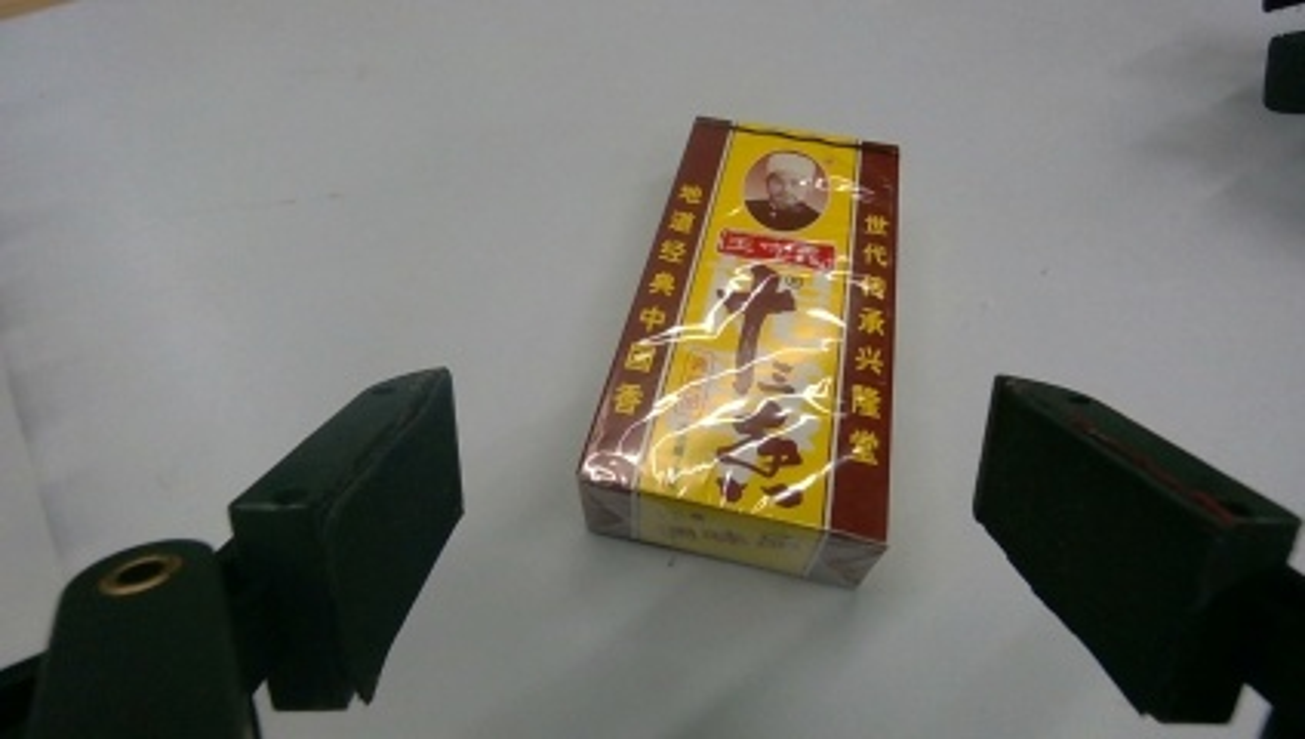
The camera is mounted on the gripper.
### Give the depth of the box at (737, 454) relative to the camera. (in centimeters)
Approximately 13.0 centimeters.

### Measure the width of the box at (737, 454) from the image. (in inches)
Probably around 2.3 inches.

